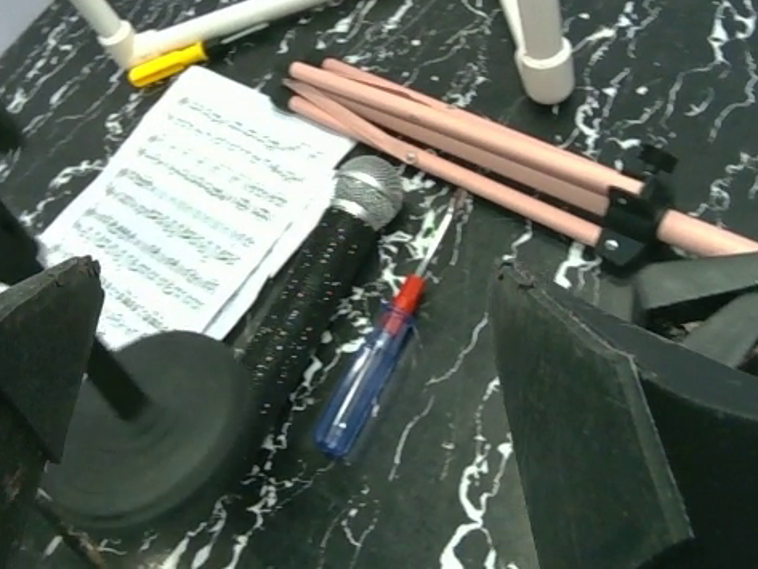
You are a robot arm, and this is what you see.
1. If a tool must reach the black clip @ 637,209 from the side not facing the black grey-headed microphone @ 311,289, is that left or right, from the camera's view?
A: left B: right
B: right
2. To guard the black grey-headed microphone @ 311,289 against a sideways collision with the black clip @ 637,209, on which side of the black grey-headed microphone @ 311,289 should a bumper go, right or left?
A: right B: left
A: right
